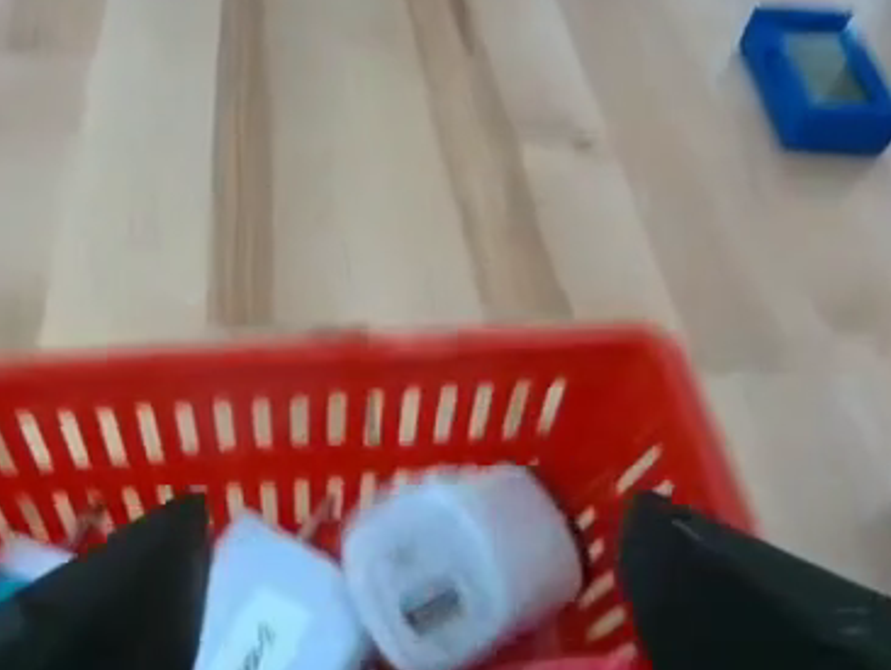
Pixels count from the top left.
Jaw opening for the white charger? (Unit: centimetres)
About 4.1 centimeters across.
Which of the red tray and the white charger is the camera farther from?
The red tray, it's more distant.
